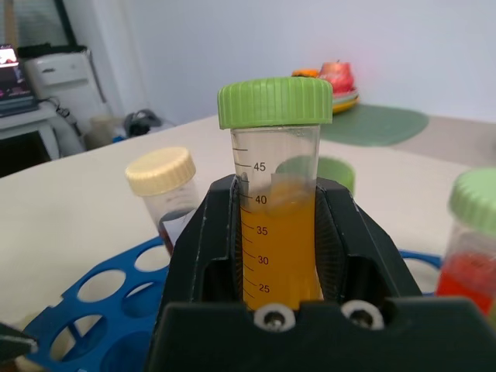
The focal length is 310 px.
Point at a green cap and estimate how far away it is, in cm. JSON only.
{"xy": [274, 101], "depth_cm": 7.3}
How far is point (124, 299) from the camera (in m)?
0.170
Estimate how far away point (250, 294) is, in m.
0.099
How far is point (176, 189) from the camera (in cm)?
14.6
